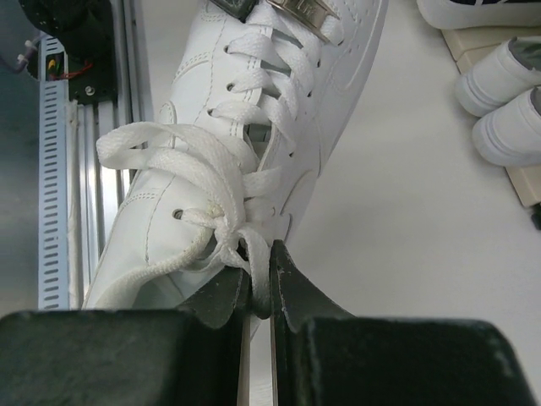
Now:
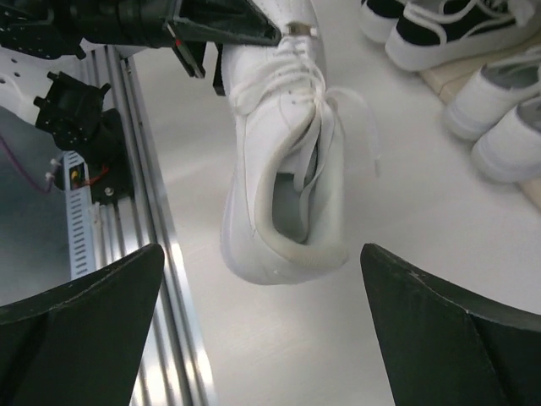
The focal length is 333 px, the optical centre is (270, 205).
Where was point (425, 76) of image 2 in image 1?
[448, 37]
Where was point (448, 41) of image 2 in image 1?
[483, 4]
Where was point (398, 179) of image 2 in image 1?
[394, 141]
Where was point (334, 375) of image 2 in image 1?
hidden
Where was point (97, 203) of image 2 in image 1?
[75, 101]
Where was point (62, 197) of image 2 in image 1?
[35, 87]
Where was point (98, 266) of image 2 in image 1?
[69, 169]
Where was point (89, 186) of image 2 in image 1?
[67, 80]
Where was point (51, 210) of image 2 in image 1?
[22, 98]
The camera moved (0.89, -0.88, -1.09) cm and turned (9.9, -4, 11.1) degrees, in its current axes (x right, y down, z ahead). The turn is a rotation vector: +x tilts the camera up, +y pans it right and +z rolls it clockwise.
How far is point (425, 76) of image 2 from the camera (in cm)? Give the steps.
Same point in image 1: (448, 37)
Lens distortion: small
Corrected for the turn = (448, 37) rotated by (-9.9, 4, -11.1) degrees = (434, 68)
Parallax in x = 434 − 425 = 9 px, too small to triangulate
Depth by eye ≈ 51.2 cm
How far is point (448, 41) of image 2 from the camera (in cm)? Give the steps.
Same point in image 1: (483, 4)
Lens distortion: small
Corrected for the turn = (483, 4) rotated by (-9.9, 4, -11.1) degrees = (459, 33)
Parallax in x = 459 − 448 = 11 px
Pixels from centre = 459 − 270 = 189 px
Depth = (focal length × move right − pixels from centre × move ahead) ÷ parallax = (333 × 0.89 − 189 × (-1.09)) ÷ 11 = (296.37 − (-206.01)) ÷ 11 = 502.38 ÷ 11 = 45.7 cm
